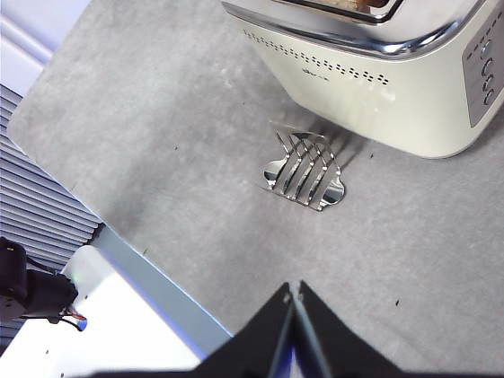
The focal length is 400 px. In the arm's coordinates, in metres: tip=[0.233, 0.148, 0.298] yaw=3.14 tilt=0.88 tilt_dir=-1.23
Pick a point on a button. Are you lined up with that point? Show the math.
Button: at (490, 62)
Spot straight below the gripper: (415, 376)
Gap right in the image ≈ 0.097 m
Gap up in the image ≈ 0.217 m
Image right, in the arm's axes = (cos(yaw), sin(yaw)) = (cos(3.14), sin(3.14)) = (-1.000, 0.002)
Image up, in the arm's axes = (-sin(yaw), cos(yaw)) = (-0.002, -1.000)
Move = gap right · image right + gap up · image up = 0.097 · (-1.000, 0.002) + 0.217 · (-0.002, -1.000) = (-0.097, -0.217) m
Goal = tip + move = (0.233, 0.148) + (-0.097, -0.217) = (0.136, -0.069) m
Length of the move = √((-0.097)² + (-0.217)²) = 0.238 m
Lined up (within 0.02 m)? 0.238 ≥ 0.02, so no
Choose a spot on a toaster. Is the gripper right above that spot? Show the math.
Toaster: at (414, 75)
Spot straight below the gripper: (415, 376)
Gap right in the image ≈ 0.042 m
Gap up in the image ≈ 0.189 m
Image right, in the arm's axes = (cos(yaw), sin(yaw)) = (cos(3.14), sin(3.14)) = (-1.000, 0.002)
Image up, in the arm's axes = (-sin(yaw), cos(yaw)) = (-0.002, -1.000)
Move = gap right · image right + gap up · image up = 0.042 · (-1.000, 0.002) + 0.189 · (-0.002, -1.000) = (-0.042, -0.189) m
Goal = tip + move = (0.233, 0.148) + (-0.042, -0.189) = (0.191, -0.041) m
Length of the move = √((-0.042)² + (-0.189)²) = 0.194 m
Lined up (within 0.02 m)? 0.194 ≥ 0.02, so no
